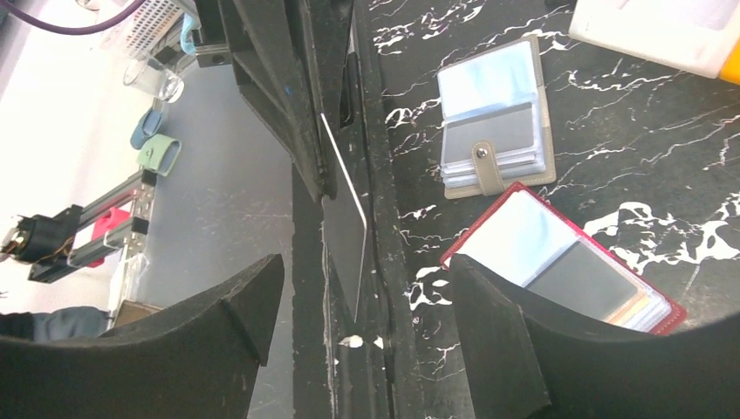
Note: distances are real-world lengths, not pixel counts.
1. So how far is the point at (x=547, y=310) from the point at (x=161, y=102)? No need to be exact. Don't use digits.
ninety-eight centimetres
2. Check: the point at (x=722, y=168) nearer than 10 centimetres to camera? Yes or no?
no
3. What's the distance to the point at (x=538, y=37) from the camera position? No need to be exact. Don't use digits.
thirty-nine centimetres
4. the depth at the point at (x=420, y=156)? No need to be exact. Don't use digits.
forty-three centimetres
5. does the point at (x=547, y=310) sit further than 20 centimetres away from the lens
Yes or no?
no
